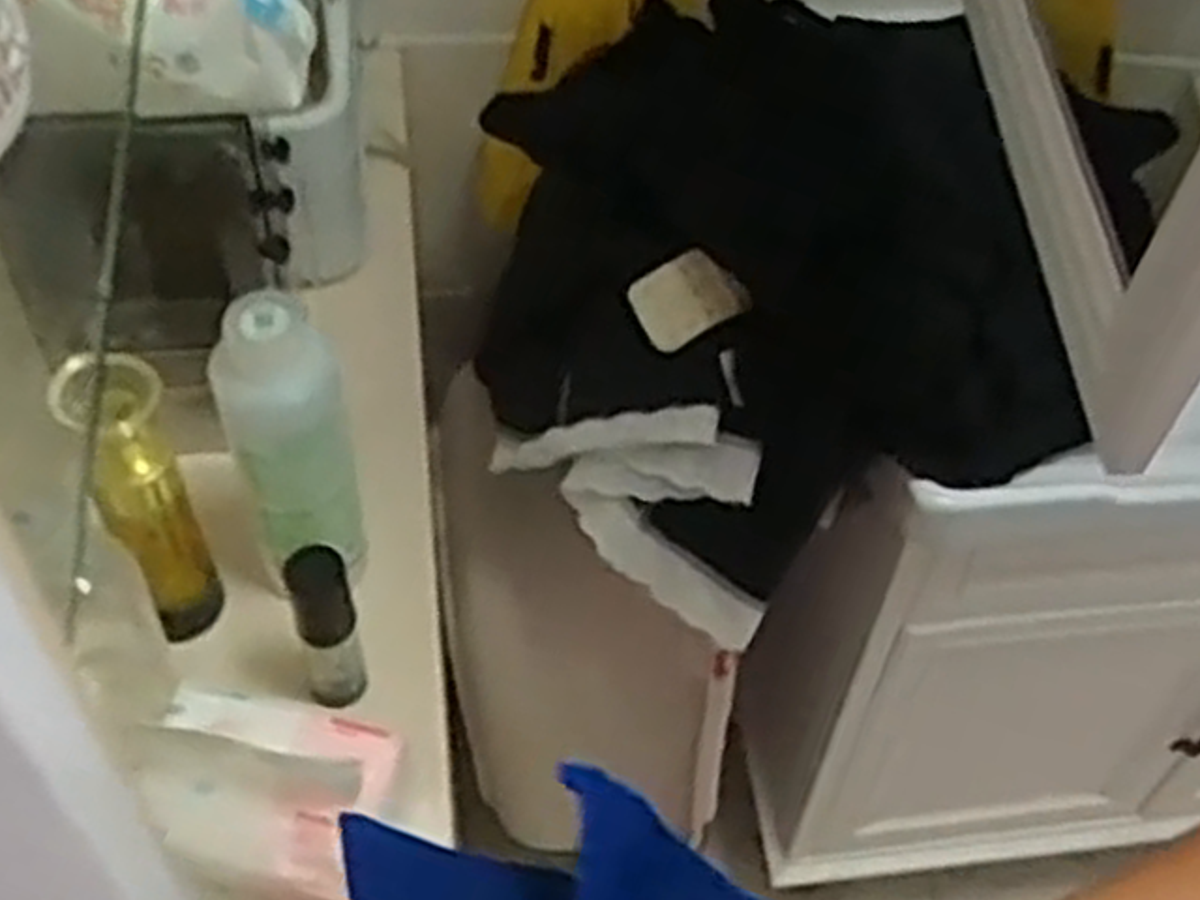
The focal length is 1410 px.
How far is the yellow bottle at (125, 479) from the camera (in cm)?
73.1
